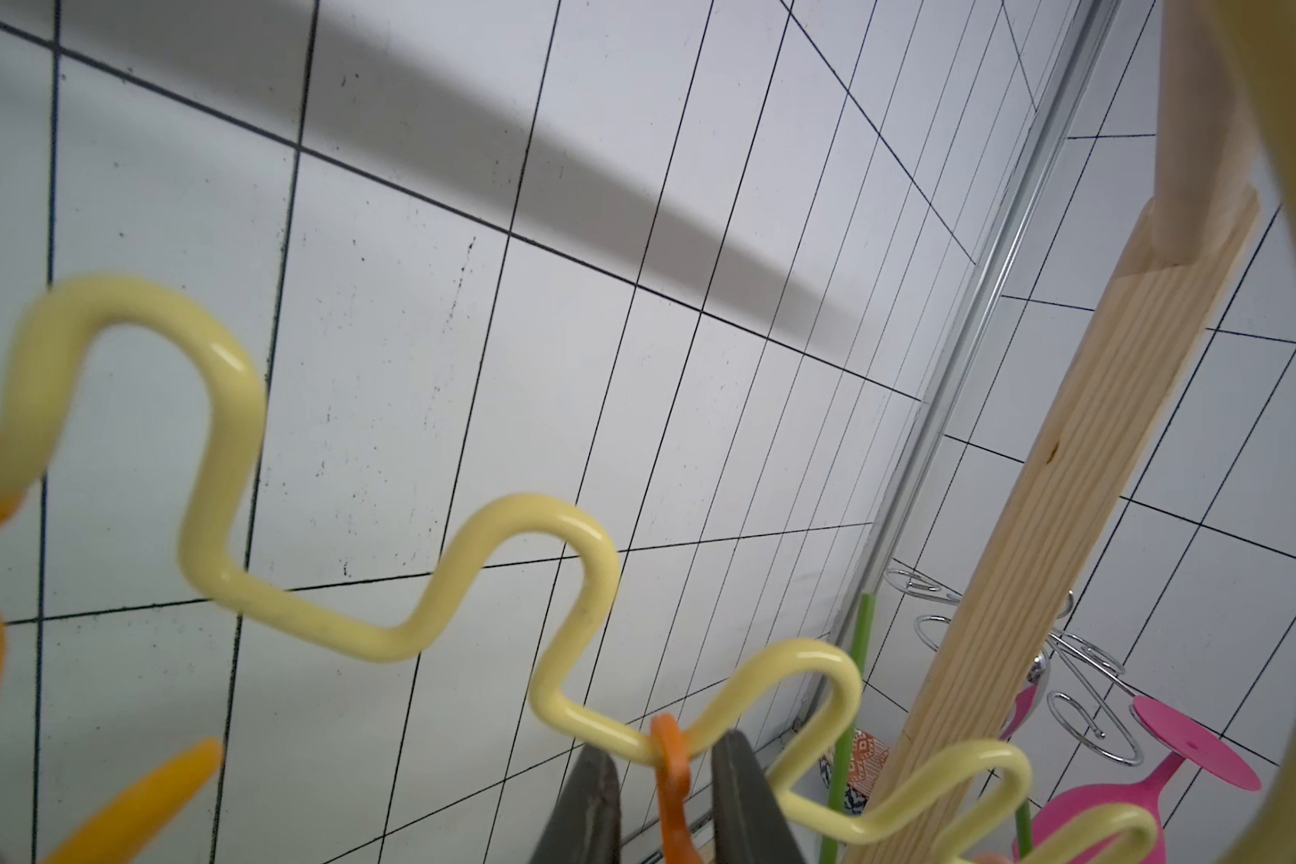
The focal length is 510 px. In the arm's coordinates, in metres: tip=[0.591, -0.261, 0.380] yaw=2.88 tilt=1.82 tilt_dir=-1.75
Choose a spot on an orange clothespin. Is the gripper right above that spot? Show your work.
Orange clothespin: at (676, 802)
Spot straight below the gripper: (654, 752)
Error right in the picture ≈ 0.004 m
Error up in the picture ≈ -0.010 m
Picture right, in the arm's axes = (cos(yaw), sin(yaw)) = (cos(2.88), sin(2.88)) = (-0.966, 0.259)
Picture up, in the arm's axes = (-sin(yaw), cos(yaw)) = (-0.259, -0.966)
Move = error right × picture right + error up × picture up = 0.004 × (-0.966, 0.259) + (-0.010) × (-0.259, -0.966) = (-0.001, 0.011) m
Goal = tip + move = (0.591, -0.261) + (-0.001, 0.011) = (0.590, -0.250) m
Distance to move = √((-0.001)² + 0.011²) = 0.011 m
Lined up (within 0.02 m)? 0.011 < 0.02, so yes
